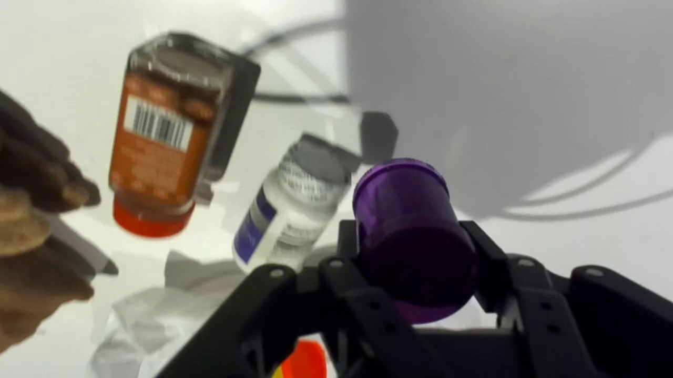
more distant: the purple tub @ (405, 199) or point (308, 119): point (308, 119)
point (416, 132) observed depth: 23 centimeters
Euclidean distance point (459, 348) to the purple tub @ (405, 199): 7 centimeters
